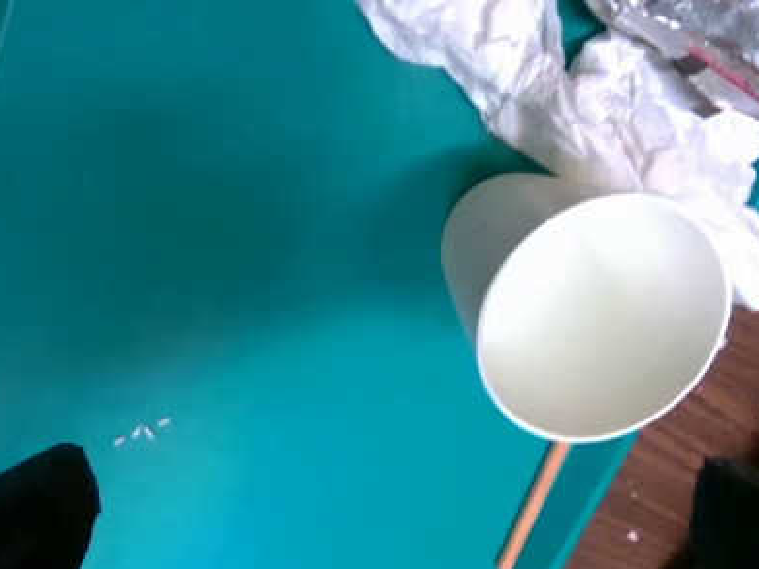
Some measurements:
Tell me which is closer to the gripper: the foil wrapper or the white cup. white cup
